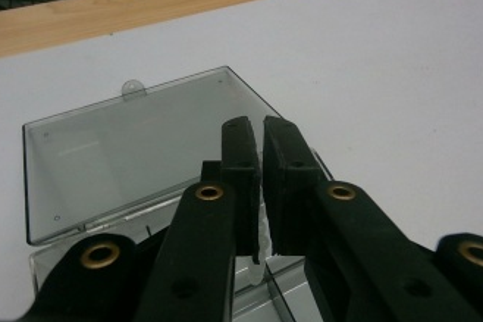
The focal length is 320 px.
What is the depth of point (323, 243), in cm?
7.5
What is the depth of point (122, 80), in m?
0.297
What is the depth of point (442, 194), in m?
0.264
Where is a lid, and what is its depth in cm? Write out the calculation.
Location: (115, 153)
Opposite edges: (27, 190), (257, 95)
Size in pixels = sqrt((257 - 27)**2 + (190 - 95)**2) = 249 px
Physical size ~ 20.4 cm
Depth = focal length * physical size / size in pixels = 320 * 20.4 / 249 = 26.2 cm
